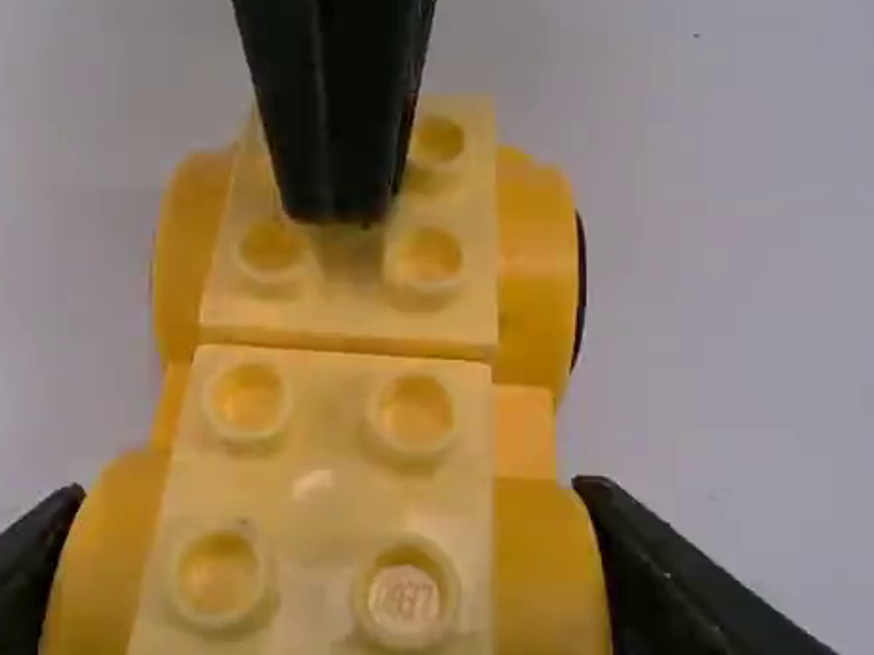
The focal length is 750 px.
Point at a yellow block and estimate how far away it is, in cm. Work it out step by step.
Pixel: (318, 570)
Edge pixels: (158, 523), (490, 523)
Span in the image = 490 − 158 = 332 px
True span ≈ 3.0 cm
Distance from the camera = focal length × true span ÷ span in the image = 750 × 3.0 ÷ 332 = 6.8 cm
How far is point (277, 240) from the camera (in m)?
0.087
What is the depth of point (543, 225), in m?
0.095
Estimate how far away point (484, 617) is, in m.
0.063
